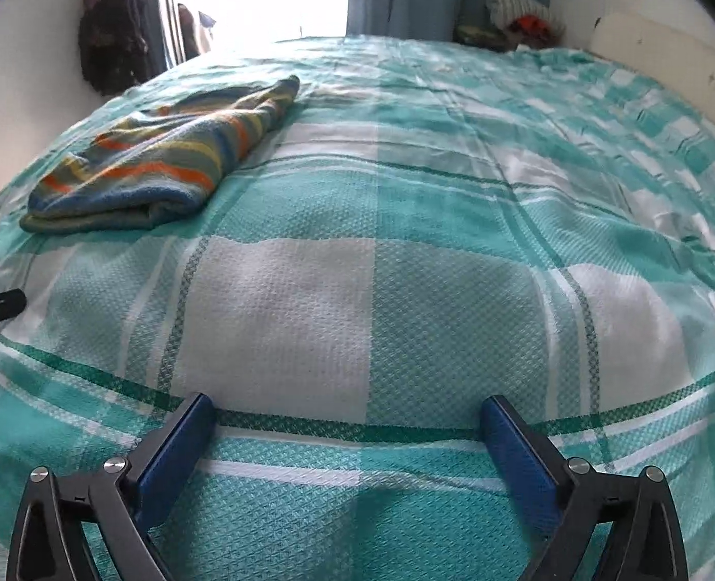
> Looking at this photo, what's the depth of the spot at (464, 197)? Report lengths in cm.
17.9cm.
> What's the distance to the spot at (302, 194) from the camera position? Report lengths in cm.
15.9cm.
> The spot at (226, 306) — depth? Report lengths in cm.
11.3cm.
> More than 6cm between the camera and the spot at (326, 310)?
Yes.
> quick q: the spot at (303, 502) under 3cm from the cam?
No.
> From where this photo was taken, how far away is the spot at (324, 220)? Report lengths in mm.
143mm.
